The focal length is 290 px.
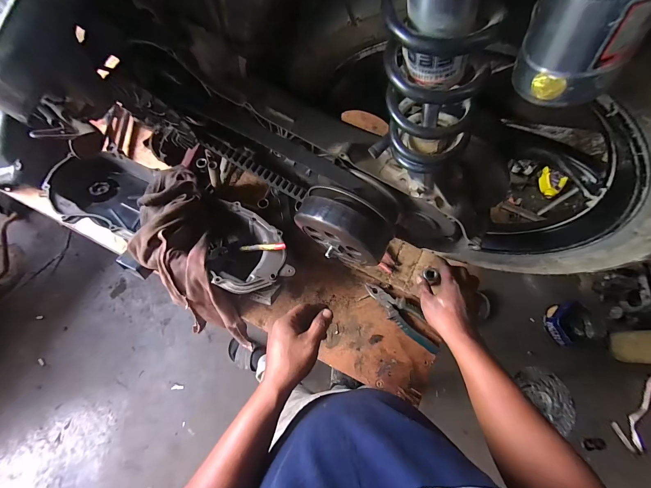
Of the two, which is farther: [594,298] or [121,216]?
[594,298]

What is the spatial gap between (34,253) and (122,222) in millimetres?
1219

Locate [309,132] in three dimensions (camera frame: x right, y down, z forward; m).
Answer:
(-0.017, -0.120, 0.308)

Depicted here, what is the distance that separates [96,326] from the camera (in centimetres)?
122.7

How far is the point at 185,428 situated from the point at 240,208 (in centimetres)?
100.5

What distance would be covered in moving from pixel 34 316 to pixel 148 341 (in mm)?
534

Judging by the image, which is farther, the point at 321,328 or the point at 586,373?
the point at 586,373

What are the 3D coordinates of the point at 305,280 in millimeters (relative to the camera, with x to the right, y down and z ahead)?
(-41, 74, 588)

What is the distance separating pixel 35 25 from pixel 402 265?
0.566m

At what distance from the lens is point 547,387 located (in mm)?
950

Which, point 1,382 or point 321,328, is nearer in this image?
point 321,328

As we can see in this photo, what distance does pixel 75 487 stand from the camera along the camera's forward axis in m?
1.036

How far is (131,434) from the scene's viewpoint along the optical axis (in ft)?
3.485

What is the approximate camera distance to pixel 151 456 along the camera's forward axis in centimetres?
106.4

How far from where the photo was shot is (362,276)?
593 millimetres

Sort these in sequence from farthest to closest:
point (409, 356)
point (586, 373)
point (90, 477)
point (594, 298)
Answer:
1. point (594, 298)
2. point (586, 373)
3. point (90, 477)
4. point (409, 356)

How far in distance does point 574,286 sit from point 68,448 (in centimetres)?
222.3

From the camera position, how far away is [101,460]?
1.058 metres

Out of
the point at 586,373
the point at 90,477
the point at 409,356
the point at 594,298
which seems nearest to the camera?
the point at 409,356

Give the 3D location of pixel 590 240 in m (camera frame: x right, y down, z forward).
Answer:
(0.307, -0.005, 0.332)

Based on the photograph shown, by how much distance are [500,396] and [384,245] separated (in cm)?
25.6

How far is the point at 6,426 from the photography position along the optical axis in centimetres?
113.8

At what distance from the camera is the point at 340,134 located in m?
0.313
